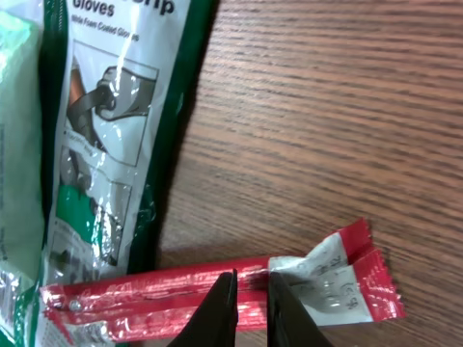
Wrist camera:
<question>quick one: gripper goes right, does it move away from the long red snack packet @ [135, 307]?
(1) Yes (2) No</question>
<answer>(1)</answer>
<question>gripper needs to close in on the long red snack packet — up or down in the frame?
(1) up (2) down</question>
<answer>(2)</answer>
